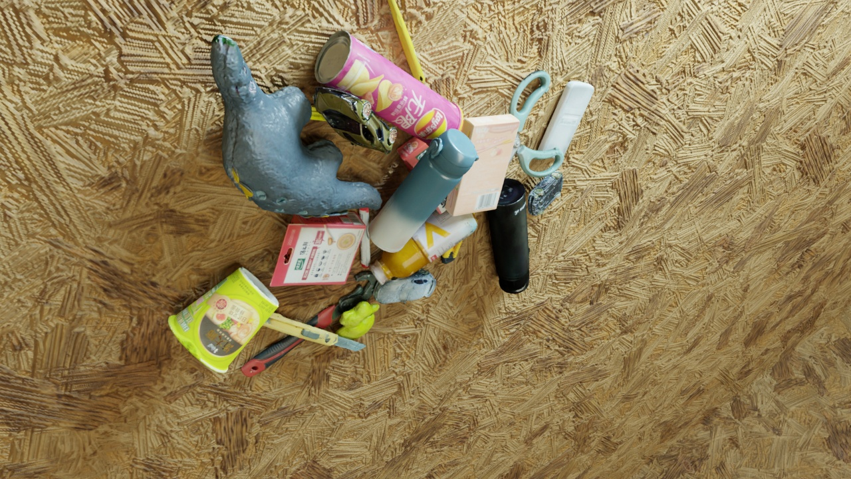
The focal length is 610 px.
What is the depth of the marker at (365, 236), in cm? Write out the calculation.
Opposite edges: (364, 208), (365, 267)
Physical size across the view ~ 9.3 cm
Size in the image = sqrt((365 - 364)**2 + (267 - 208)**2) = 59 px
Distance = focal length * physical size / size in the image = 610 * 9.3 / 59 = 96.2 cm
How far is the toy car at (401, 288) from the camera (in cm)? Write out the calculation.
Opposite edges: (375, 300), (436, 279)
Physical size across the view ~ 11.2 cm
Size in the image = sqrt((436 - 375)**2 + (300 - 279)**2) = 65 px
Distance = focal length * physical size / size in the image = 610 * 11.2 / 65 = 105.1 cm
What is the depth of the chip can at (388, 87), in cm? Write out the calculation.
Opposite edges: (326, 42), (457, 129)
Physical size across the view ~ 20.7 cm
Size in the image = sqrt((457 - 326)**2 + (129 - 42)**2) = 157 px
Distance = focal length * physical size / size in the image = 610 * 20.7 / 157 = 80.4 cm
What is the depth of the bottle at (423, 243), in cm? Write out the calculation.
Opposite edges: (381, 283), (468, 214)
Physical size across the view ~ 18.3 cm
Size in the image = sqrt((468 - 381)**2 + (283 - 214)**2) = 111 px
Distance = focal length * physical size / size in the image = 610 * 18.3 / 111 = 100.6 cm
